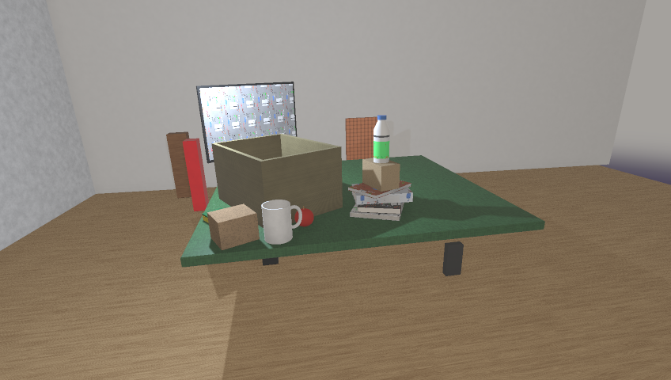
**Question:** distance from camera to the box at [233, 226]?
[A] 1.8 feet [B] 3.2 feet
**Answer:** [B] 3.2 feet

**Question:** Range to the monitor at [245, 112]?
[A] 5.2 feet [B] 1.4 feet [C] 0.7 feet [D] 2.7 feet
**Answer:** [A] 5.2 feet

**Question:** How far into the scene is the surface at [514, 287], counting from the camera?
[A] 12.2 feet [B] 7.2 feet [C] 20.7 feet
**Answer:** [B] 7.2 feet

